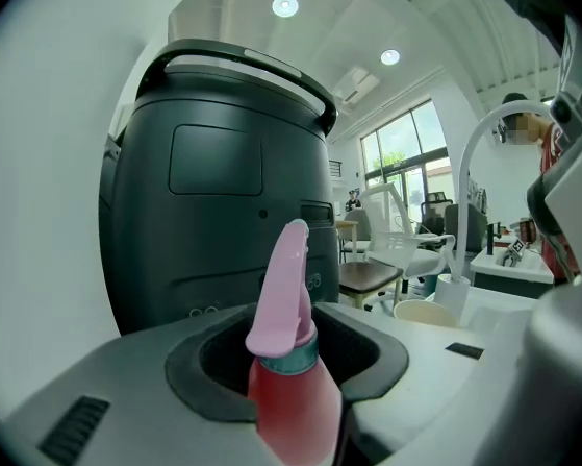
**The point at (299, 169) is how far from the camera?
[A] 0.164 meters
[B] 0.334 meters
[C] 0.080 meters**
B

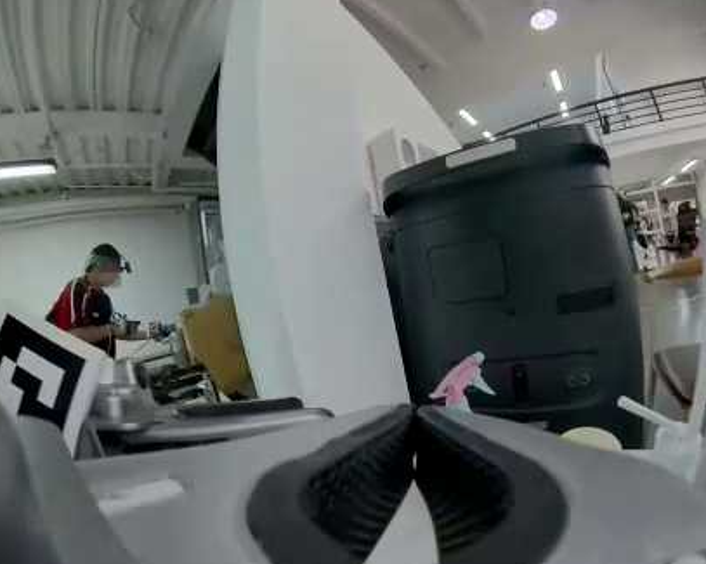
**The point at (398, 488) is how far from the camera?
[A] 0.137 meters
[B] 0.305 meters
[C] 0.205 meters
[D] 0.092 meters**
D

